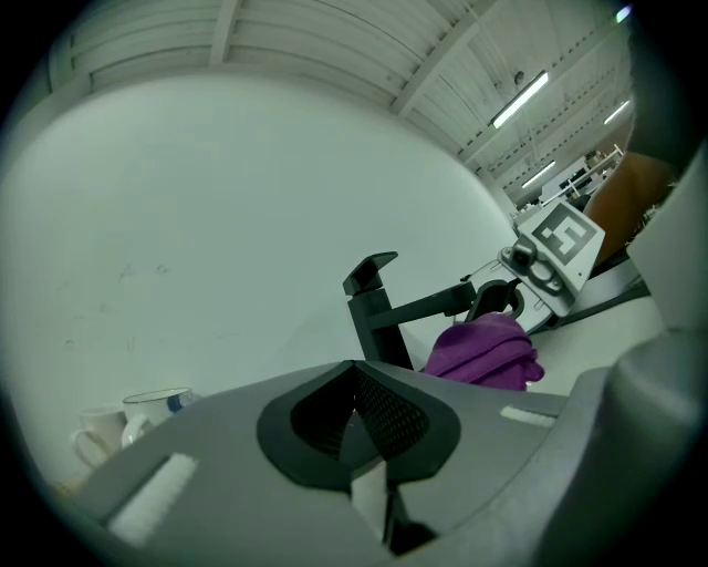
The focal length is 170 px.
How far from the camera would you say pixel <377, 181> is? (Unit: centimetres) Answer: It's roughly 47.4 cm from the lens.
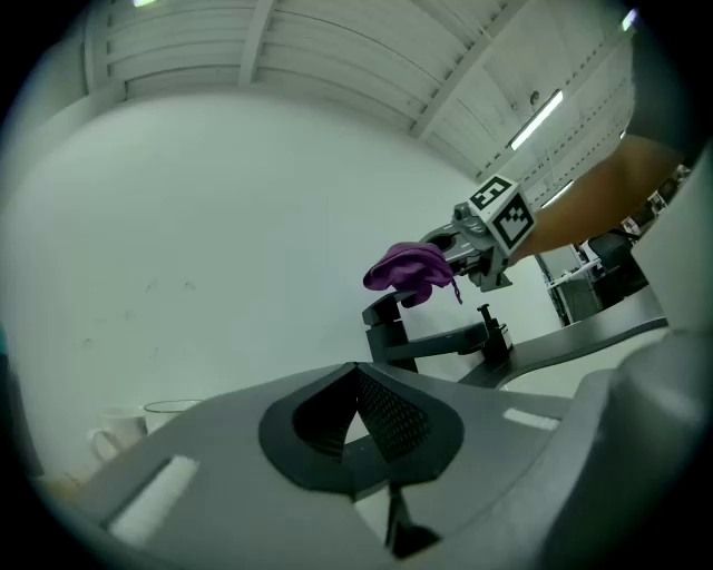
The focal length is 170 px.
How far from the camera would you say the cloth near <409, 268> is? (Unit: centimetres) Answer: It's roughly 19.0 cm from the lens.
